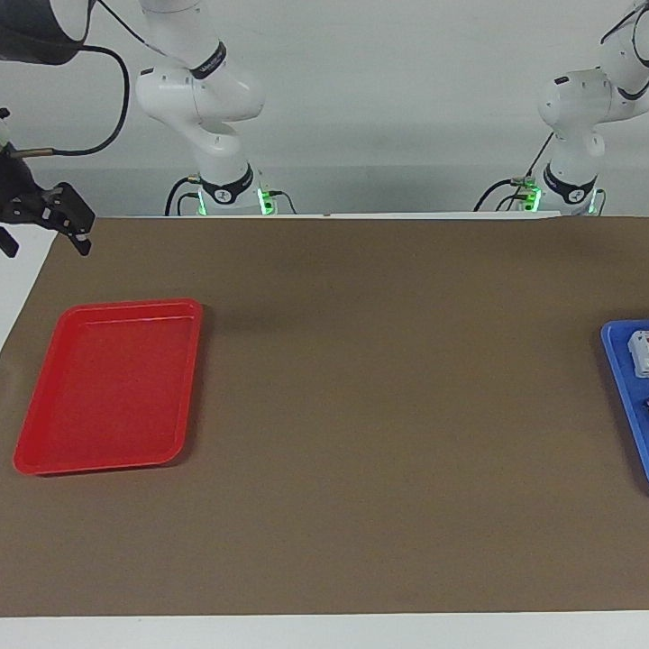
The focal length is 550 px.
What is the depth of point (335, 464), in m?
0.91
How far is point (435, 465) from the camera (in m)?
0.91
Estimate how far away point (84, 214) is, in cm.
66.4
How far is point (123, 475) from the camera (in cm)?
88.4
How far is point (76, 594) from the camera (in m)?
0.79
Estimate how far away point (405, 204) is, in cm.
203.9
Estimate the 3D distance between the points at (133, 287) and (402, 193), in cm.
111.7
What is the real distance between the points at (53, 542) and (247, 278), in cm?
56.0
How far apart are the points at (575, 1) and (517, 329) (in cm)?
99.5
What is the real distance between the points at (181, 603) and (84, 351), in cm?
50.1
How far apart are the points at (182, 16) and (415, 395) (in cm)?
77.2
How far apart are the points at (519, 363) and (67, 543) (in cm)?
78.8
